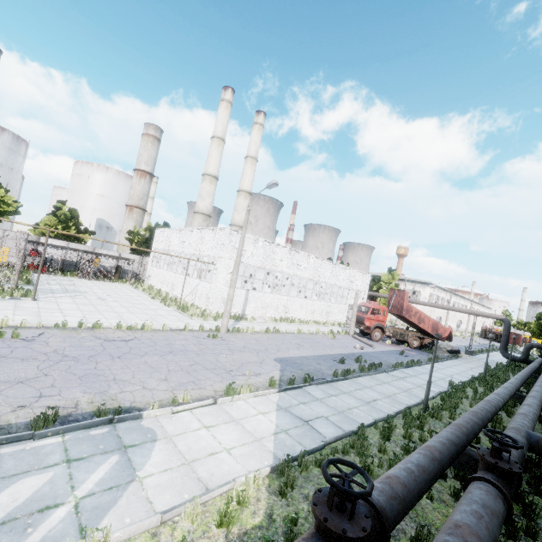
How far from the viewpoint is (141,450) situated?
598 centimetres

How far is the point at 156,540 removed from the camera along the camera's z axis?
4.15m

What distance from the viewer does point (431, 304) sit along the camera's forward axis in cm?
3601

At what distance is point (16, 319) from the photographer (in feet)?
42.4

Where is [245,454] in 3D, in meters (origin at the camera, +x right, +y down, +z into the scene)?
(-0.60, 4.38, 6.53)

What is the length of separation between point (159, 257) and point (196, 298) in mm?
15335

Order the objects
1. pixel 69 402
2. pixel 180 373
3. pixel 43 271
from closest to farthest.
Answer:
pixel 69 402 < pixel 180 373 < pixel 43 271

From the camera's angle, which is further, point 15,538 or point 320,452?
point 320,452

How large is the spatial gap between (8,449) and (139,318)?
42.9ft

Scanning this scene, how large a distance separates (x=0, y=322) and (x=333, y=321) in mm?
32255

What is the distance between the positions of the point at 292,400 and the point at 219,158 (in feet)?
137

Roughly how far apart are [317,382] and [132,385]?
24.5 feet

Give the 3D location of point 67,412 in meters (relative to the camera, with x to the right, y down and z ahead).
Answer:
(-5.01, 3.50, 6.77)

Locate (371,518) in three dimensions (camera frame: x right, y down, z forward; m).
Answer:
(1.40, 3.43, 3.80)

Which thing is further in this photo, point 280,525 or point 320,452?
point 320,452

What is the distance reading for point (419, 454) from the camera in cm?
562

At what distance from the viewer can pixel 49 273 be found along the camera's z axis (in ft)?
97.7

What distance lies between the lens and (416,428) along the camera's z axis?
384 inches

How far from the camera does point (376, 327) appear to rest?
28628 millimetres

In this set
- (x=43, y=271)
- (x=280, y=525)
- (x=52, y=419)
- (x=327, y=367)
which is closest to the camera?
(x=280, y=525)

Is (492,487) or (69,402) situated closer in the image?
(492,487)

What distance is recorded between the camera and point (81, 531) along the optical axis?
13.4 feet

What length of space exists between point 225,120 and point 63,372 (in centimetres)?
4455
